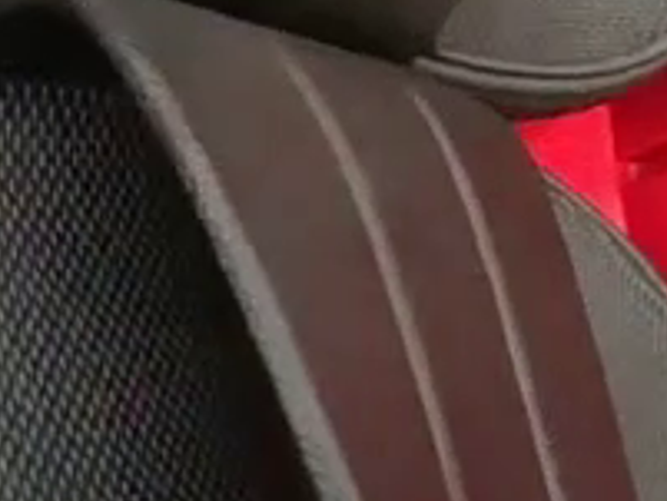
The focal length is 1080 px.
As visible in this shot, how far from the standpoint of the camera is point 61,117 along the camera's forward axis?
122 millimetres

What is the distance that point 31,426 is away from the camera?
0.113 meters

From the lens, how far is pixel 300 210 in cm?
10.3

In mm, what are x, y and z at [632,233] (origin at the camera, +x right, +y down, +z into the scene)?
(56, -3, 199)

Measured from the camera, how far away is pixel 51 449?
11.3cm

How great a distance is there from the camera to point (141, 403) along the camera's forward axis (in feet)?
0.385

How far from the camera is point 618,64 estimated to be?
0.576 feet

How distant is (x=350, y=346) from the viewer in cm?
10.0

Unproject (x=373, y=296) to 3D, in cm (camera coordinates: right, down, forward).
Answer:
(0.4, 0.5, 10.5)

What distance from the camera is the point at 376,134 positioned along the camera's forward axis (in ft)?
0.389

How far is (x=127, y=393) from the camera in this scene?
117 millimetres
